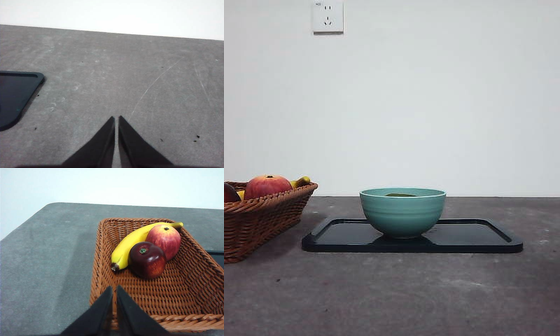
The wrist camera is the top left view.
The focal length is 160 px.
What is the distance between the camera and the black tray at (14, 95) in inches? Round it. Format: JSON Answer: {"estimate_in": 12}
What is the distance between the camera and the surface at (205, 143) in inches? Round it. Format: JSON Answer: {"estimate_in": 10}
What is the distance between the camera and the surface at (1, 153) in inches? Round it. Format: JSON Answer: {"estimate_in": 9}
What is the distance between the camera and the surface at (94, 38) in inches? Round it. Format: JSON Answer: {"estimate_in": 25}
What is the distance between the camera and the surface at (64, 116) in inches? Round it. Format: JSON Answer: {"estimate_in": 11}
